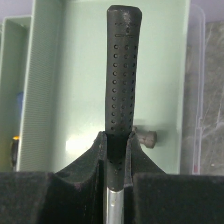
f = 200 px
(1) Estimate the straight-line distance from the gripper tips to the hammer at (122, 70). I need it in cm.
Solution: Around 5.5 centimeters to the hammer at (122, 70).
